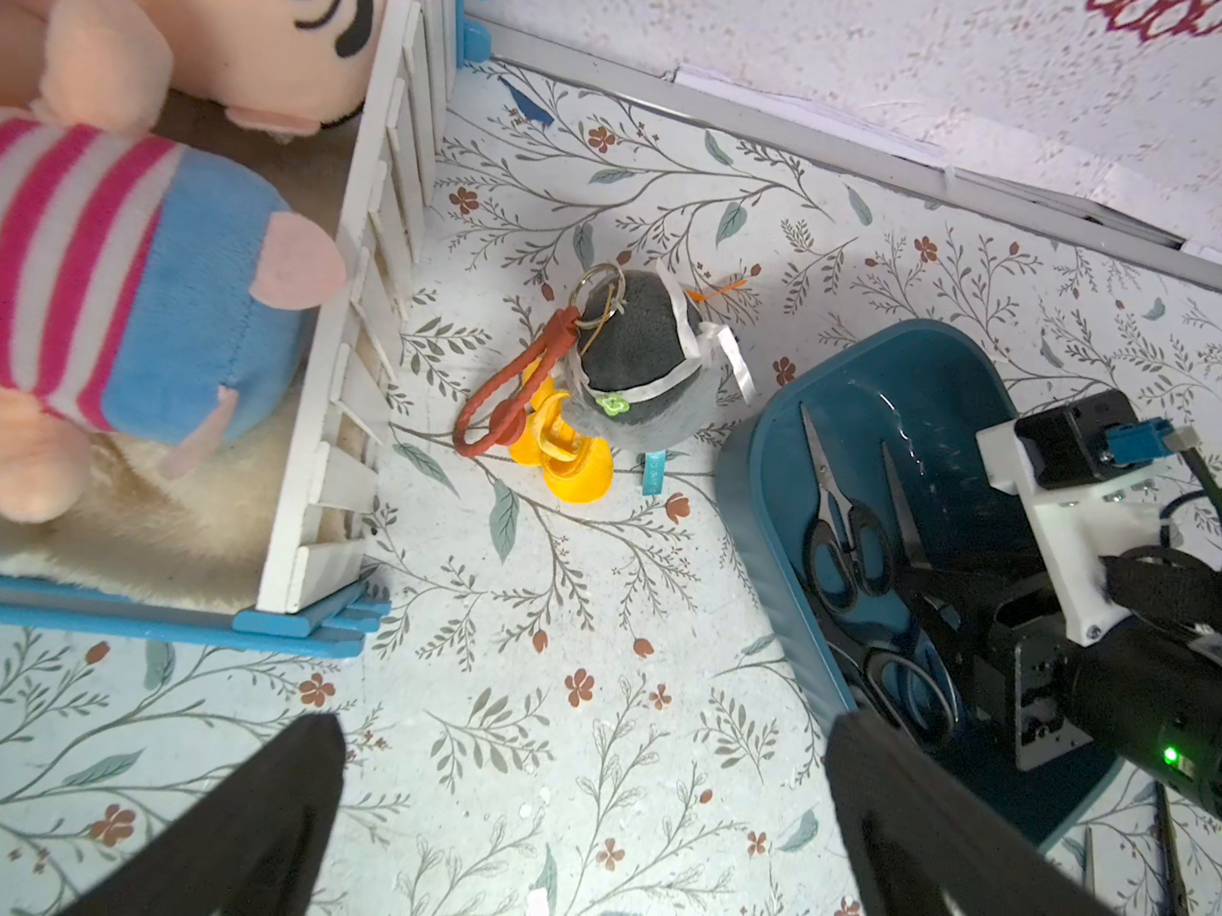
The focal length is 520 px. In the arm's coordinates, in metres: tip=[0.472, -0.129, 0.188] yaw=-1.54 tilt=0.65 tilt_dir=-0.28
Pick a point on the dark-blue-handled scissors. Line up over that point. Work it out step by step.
Dark-blue-handled scissors: at (866, 579)
Where the gripper would land: (521, 603)
Error right in the picture ≈ 0.200 m
Error up in the picture ≈ 0.007 m
Picture right, in the arm's axes = (cos(yaw), sin(yaw)) = (cos(-1.54), sin(-1.54)) = (0.031, -1.000)
Picture up, in the arm's axes = (-sin(yaw), cos(yaw)) = (1.000, 0.031)
Move = error right × picture right + error up × picture up = 0.200 × (0.031, -1.000) + 0.007 × (1.000, 0.031) = (0.013, -0.200) m
New position = tip + move = (0.472, -0.129) + (0.013, -0.200) = (0.485, -0.329) m
Distance to move = √(0.013² + (-0.200)²) = 0.200 m
Lined up before moving (within 0.02 m)? 0.200 ≥ 0.02, so no
